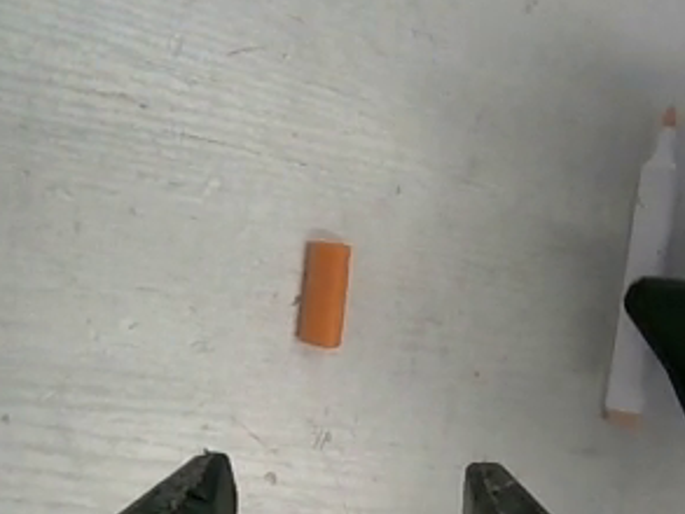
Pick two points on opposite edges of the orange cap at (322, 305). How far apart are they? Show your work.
Actual size ≈ 3.1 cm
Opposite edges: (318, 346), (329, 242)
Size in pixels = √((329 - 318)² + (346 - 242)²) = 105 px
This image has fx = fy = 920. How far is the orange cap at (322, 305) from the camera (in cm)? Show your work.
Depth = focal length · actual size / size in pixels = 920 · 3.1 / 105 = 27.2 cm
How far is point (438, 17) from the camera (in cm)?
27.4
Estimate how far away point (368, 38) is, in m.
0.266
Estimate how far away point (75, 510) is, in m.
0.262
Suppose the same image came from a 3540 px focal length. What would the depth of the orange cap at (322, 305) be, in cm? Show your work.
Depth = focal length · actual size / size in pixels = 3540 · 3.1 / 105 = 104.5 cm
